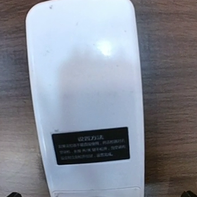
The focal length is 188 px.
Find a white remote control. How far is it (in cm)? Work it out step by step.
Location: (84, 106)
Edges: (35, 118), (142, 108)
Size in the image = sqrt((142 - 35)^2 + (118 - 108)^2) = 107 px
Physical size: about 5.1 cm
Depth = focal length * physical size / size in the image = 188 * 5.1 / 107 = 9.0 cm
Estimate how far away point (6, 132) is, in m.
0.107
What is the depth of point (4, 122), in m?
0.106
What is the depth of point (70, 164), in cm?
9.0
